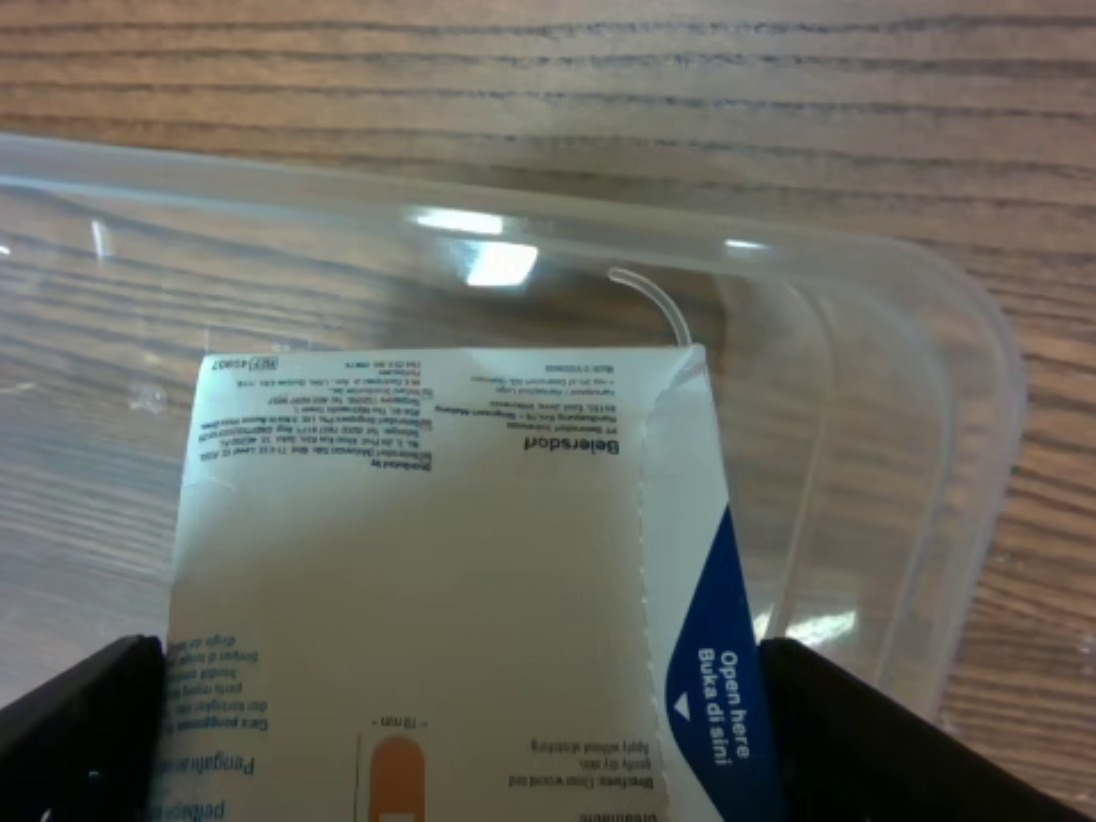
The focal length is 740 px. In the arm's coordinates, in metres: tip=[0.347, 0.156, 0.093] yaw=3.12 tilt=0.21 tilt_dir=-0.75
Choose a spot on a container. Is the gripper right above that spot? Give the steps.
Container: pixel (46, 266)
Going straight down, the gripper lands at: (511, 432)
Offset right in the image ≈ -0.128 m
Offset up in the image ≈ 0.039 m
Image right, in the arm's axes = (cos(yaw), sin(yaw)) = (cos(3.12), sin(3.12)) = (-1.000, 0.022)
Image up, in the arm's axes = (-sin(yaw), cos(yaw)) = (-0.022, -1.000)
Move = offset right × image right + offset up × image up = -0.128 × (-1.000, 0.022) + 0.039 × (-0.022, -1.000) = (0.127, -0.042) m
Goal = tip + move = (0.347, 0.156) + (0.127, -0.042) = (0.474, 0.114) m
Distance to move = √(0.127² + (-0.042)²) = 0.134 m
Lined up (within 0.02 m)? 0.134 ≥ 0.02, so no
